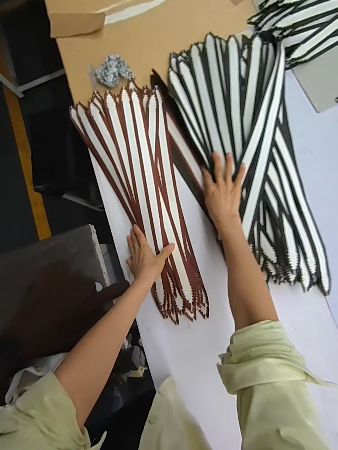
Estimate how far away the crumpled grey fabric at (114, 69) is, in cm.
58.9
